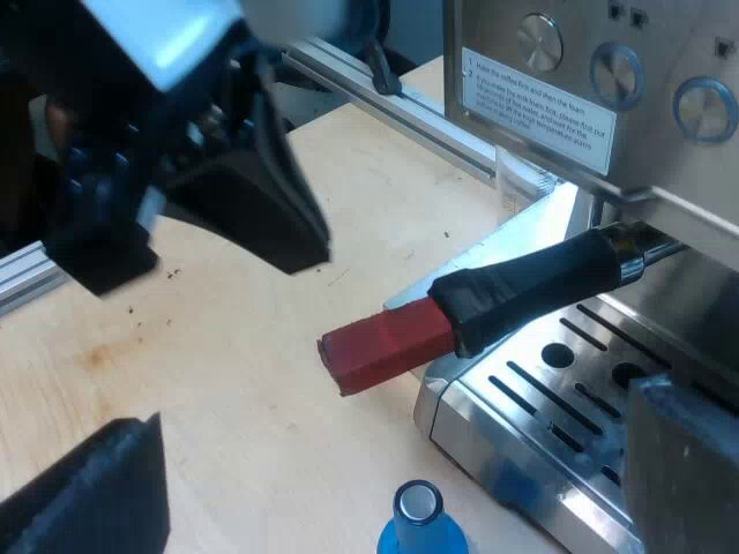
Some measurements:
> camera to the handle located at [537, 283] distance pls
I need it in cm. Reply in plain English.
In this image, the depth of the handle located at [537, 283] is roughly 27.1 cm.
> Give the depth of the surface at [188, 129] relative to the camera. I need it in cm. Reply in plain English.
The surface at [188, 129] appears at a camera distance of 20.0 cm.
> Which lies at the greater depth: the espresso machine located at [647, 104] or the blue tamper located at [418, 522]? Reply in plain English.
In terms of distance to the camera, between the espresso machine located at [647, 104] and the blue tamper located at [418, 522] the larger belongs to the blue tamper.
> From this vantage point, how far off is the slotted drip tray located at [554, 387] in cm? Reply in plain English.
From where the picture was taken, the slotted drip tray located at [554, 387] is about 40.4 cm away.
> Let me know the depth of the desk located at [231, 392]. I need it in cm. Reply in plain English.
The depth of the desk located at [231, 392] is 49.2 cm.
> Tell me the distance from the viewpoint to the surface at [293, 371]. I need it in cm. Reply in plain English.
The surface at [293, 371] has a depth from the camera of 50.0 cm.
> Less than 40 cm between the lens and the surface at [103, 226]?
yes
